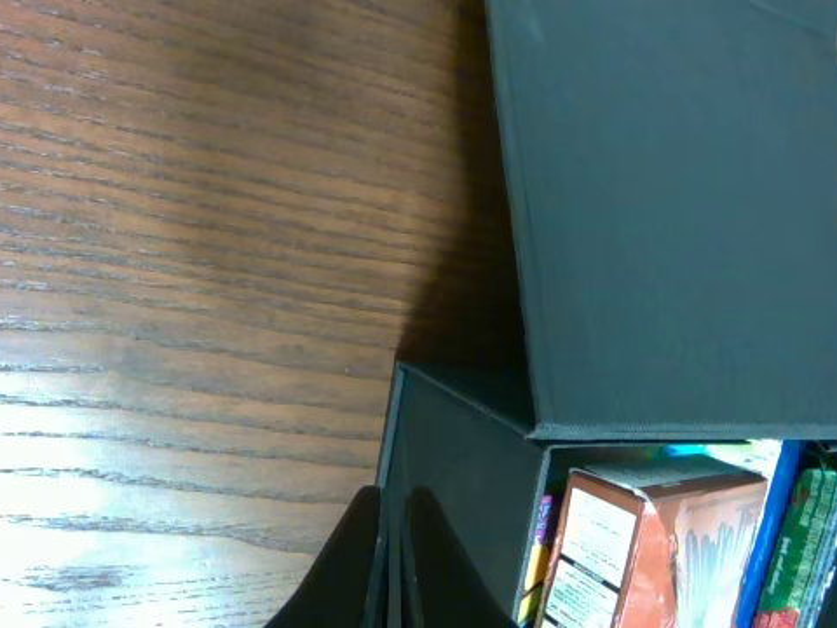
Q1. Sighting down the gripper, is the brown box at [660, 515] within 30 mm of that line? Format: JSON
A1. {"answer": false}

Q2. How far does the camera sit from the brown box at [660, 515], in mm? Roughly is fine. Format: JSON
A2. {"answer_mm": 142}

